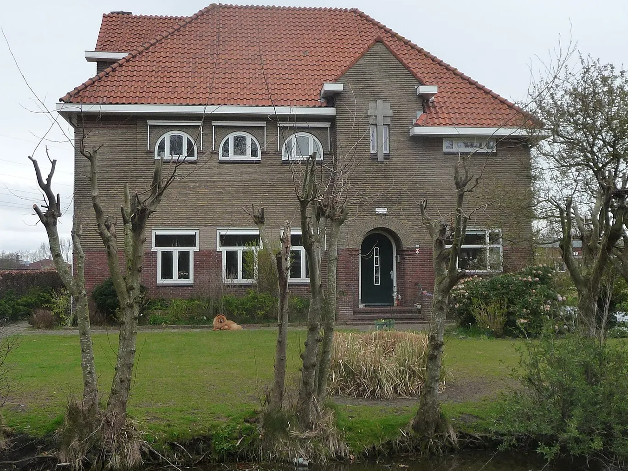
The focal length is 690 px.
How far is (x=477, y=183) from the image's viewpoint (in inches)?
311

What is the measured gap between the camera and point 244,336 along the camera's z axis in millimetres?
16186

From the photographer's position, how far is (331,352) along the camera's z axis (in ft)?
29.6

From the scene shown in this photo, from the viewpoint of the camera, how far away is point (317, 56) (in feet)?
73.4

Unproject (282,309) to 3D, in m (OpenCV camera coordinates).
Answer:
(-0.40, 0.94, 8.76)

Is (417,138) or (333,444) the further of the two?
(417,138)

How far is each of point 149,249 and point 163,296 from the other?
4.72ft

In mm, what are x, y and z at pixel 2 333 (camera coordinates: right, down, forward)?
(-7245, 2266, 16145)

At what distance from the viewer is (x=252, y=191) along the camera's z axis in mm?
20301

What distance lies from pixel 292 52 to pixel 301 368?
50.9 feet

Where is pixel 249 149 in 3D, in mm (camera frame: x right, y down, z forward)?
(-1911, -2586, 20478)

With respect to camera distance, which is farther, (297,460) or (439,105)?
(439,105)

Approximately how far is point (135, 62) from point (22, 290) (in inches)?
308

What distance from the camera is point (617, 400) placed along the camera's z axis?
7.98 meters

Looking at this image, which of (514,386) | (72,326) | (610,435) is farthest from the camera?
(72,326)

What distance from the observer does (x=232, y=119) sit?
20.2m

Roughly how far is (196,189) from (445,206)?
24.2 ft

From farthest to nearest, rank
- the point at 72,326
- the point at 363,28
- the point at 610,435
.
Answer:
the point at 363,28 > the point at 72,326 > the point at 610,435

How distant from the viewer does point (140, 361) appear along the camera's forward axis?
1265cm

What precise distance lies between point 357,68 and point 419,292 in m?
6.82

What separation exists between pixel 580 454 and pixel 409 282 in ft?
39.6

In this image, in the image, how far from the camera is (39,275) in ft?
70.6
